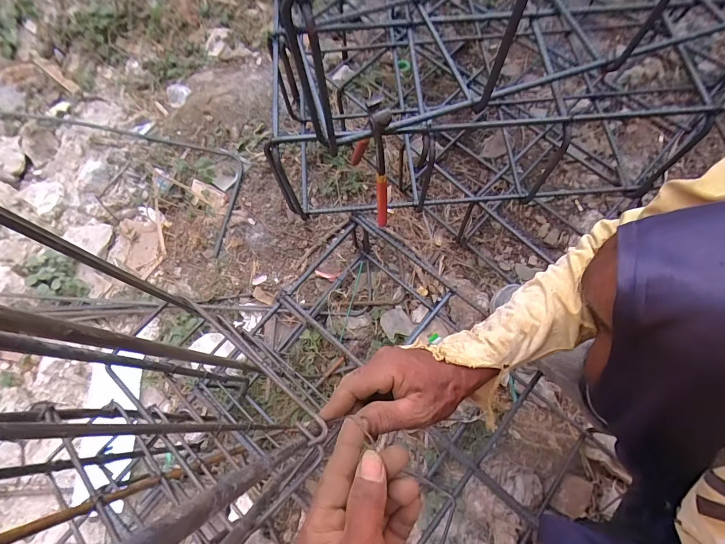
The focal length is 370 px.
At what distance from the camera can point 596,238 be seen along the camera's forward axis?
0.38m

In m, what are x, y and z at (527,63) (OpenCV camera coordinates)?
(0.528, -0.666, 1.197)

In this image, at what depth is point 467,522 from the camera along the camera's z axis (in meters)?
0.69

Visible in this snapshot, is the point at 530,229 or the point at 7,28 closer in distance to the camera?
the point at 530,229

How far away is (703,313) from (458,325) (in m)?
0.61

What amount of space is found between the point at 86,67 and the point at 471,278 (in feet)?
3.97

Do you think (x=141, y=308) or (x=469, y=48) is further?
(x=469, y=48)

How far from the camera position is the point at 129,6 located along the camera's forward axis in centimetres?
108.6

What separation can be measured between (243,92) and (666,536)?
3.655 feet

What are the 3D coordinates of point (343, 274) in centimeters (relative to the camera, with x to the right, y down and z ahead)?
(-4.1, 0.5, 80.0)

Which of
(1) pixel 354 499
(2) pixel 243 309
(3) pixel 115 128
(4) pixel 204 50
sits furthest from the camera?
(4) pixel 204 50

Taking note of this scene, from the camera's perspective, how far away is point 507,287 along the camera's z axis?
0.56 m

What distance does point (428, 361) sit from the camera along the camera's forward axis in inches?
13.52

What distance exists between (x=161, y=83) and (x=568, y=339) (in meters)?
1.15

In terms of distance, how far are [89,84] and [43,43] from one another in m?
0.22

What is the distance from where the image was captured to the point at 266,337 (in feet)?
2.57

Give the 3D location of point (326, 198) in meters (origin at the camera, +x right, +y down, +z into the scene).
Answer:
(-0.085, -0.172, 0.877)

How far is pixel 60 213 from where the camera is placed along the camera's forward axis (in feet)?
2.97

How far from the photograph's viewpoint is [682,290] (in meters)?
0.18

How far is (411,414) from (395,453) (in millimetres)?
48

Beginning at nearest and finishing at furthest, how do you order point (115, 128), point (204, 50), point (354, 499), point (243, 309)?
1. point (354, 499)
2. point (243, 309)
3. point (115, 128)
4. point (204, 50)

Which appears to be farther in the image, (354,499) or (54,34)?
(54,34)

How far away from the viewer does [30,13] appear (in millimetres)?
1101
